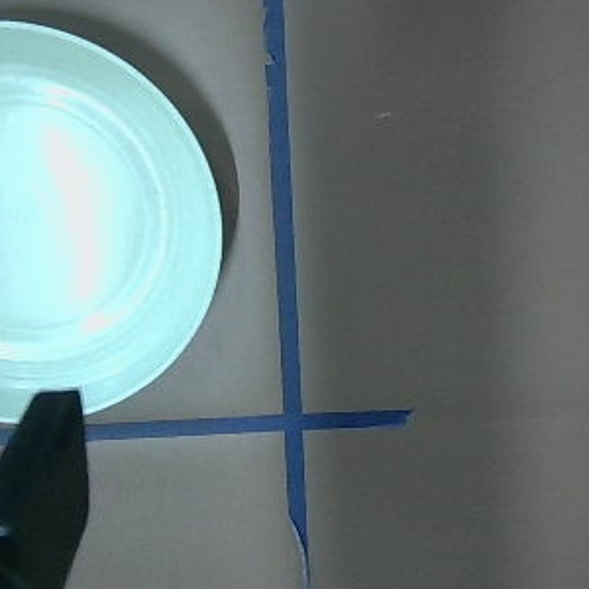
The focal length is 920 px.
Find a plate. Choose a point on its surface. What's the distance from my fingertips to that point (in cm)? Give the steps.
Where the fingertips would meet: at (357, 410), depth: about 15.9 cm
Plate: at (8, 205), depth: about 44.2 cm
Forward = object depth - fingertip depth = 44.2 - 15.9 = 28.3 cm
Right of the fingertips: about -14.8 cm
Down from the fingertips: about -3.0 cm
Distance = sqrt(forward^2 + right^2 + down^2) = sqrt(28.3^2 + (-14.8)^2 + (-3.0)^2) = 32.1 cm
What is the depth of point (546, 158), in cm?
44.4
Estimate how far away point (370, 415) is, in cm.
48.3
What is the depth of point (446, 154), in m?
0.44
